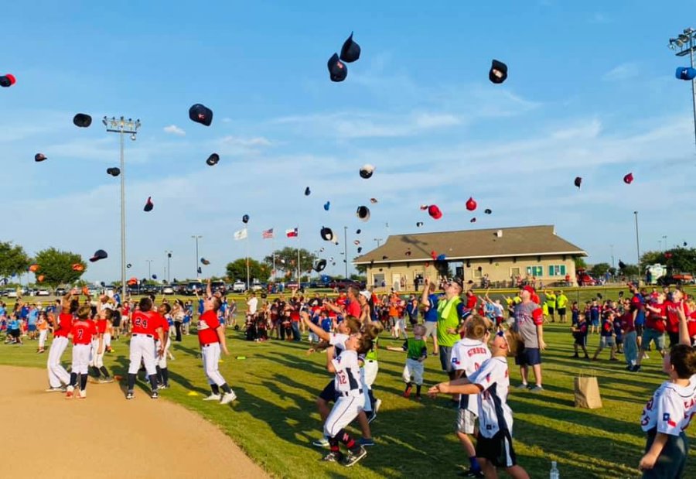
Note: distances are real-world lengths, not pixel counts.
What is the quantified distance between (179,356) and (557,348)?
1260cm

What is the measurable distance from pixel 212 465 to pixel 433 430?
3444mm

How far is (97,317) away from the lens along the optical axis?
14.0 meters

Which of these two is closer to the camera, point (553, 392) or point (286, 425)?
point (286, 425)

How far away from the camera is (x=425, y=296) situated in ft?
37.5

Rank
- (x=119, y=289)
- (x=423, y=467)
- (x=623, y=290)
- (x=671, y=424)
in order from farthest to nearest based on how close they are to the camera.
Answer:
1. (x=119, y=289)
2. (x=623, y=290)
3. (x=423, y=467)
4. (x=671, y=424)

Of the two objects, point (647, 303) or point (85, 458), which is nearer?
point (85, 458)

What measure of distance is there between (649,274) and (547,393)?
192ft

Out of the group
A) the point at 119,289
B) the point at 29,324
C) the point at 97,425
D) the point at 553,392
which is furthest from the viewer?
the point at 119,289

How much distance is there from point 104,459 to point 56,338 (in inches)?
232

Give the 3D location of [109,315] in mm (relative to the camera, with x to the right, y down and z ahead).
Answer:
(-5684, 1806, 14555)

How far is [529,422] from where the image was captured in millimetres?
9516

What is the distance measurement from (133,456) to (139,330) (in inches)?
182

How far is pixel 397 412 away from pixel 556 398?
315cm

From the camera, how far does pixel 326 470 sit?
23.7ft

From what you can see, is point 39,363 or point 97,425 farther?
point 39,363

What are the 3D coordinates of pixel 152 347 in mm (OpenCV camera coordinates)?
(-3886, 2139, 12156)

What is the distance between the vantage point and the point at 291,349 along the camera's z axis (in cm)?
2205

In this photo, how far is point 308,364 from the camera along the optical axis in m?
17.5

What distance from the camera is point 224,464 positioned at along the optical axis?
7.42 meters

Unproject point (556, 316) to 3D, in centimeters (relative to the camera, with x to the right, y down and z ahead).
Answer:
(1268, 470, 3716)

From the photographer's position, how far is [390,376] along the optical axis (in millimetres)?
14562

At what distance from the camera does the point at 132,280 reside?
72.4m
